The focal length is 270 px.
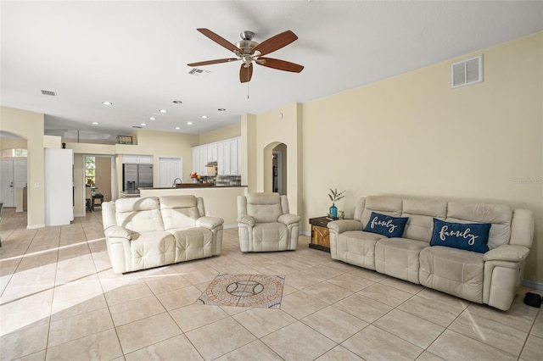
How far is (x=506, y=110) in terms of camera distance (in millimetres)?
3303

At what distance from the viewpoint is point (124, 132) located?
31.4 ft

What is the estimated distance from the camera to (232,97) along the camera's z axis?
5441mm

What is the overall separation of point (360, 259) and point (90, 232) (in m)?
6.02

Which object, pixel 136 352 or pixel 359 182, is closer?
pixel 136 352

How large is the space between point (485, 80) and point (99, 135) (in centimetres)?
1120

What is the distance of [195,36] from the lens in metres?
3.09

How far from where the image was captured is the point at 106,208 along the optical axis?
13.1 feet

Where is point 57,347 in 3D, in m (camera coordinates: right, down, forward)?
(-1.65, 1.29, 2.11)

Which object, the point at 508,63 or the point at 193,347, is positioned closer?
the point at 193,347

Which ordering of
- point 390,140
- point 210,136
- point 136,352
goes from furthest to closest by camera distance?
point 210,136, point 390,140, point 136,352

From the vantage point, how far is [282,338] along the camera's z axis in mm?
2225

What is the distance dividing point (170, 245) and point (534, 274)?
179 inches

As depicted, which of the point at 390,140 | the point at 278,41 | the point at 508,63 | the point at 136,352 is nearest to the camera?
the point at 136,352

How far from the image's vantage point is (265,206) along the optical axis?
5.02m

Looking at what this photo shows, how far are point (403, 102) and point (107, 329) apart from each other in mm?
4704

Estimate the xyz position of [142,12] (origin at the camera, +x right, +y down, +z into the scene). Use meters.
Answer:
(-1.25, -1.63, 2.64)

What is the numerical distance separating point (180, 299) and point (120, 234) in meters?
1.34

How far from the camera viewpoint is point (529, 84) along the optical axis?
10.3ft

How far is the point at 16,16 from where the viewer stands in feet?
8.86

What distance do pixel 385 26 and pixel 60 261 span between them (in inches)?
215

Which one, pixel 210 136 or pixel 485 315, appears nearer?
pixel 485 315

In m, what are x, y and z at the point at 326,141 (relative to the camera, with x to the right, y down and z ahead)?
(1.10, -0.79, 5.50)
